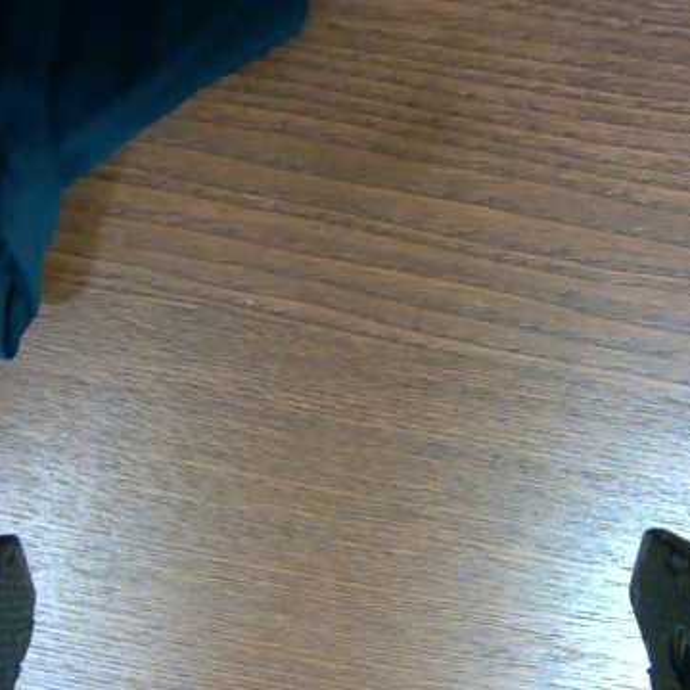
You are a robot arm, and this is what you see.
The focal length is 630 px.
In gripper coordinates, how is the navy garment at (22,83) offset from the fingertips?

0.061 m left, 0.065 m up, 0.061 m forward

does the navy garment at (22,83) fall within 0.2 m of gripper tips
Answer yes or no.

Yes

